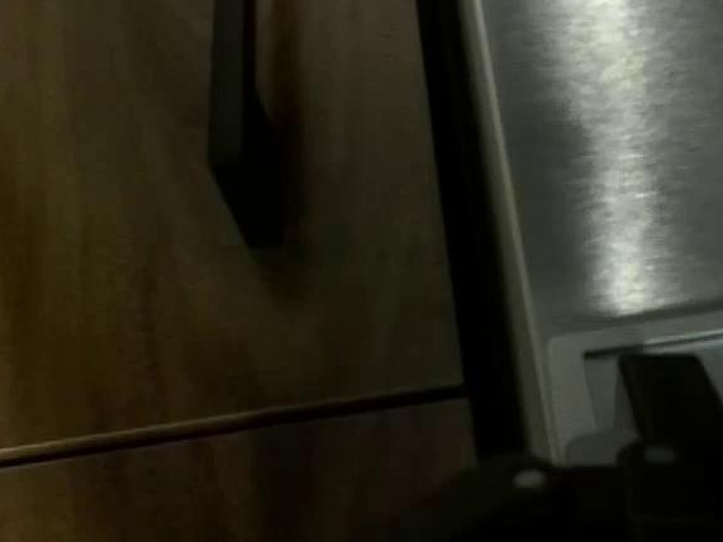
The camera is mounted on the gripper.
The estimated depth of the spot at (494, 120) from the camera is 24.2 cm.
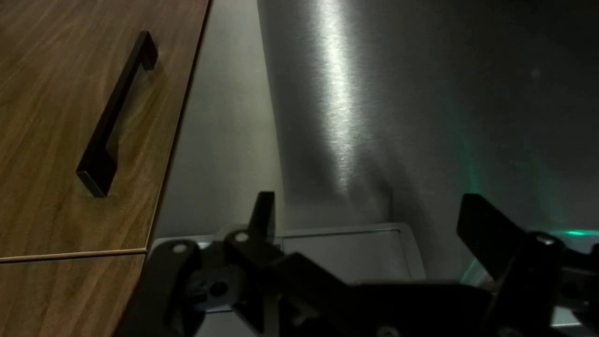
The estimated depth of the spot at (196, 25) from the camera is 48.3 cm.
